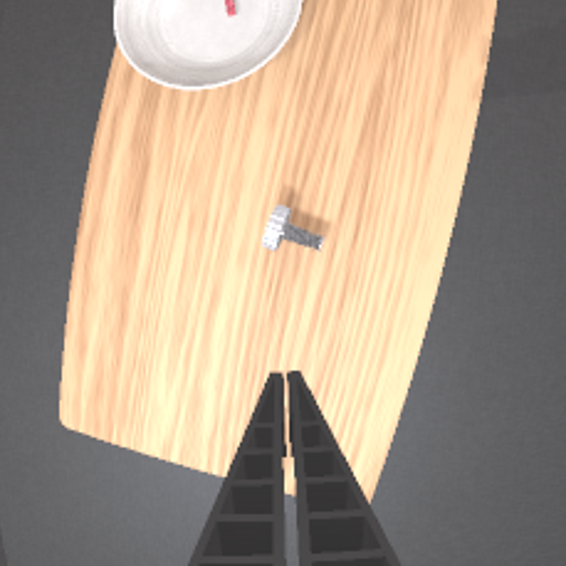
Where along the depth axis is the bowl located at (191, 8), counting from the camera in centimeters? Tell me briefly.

42.3 cm from the camera.

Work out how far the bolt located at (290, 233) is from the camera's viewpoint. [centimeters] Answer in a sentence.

The bolt located at (290, 233) sits about 42.1 cm away.

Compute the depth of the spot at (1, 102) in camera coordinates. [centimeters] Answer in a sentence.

I'd say 46.2 cm.

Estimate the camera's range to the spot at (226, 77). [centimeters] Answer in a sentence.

It's about 40.6 cm away.

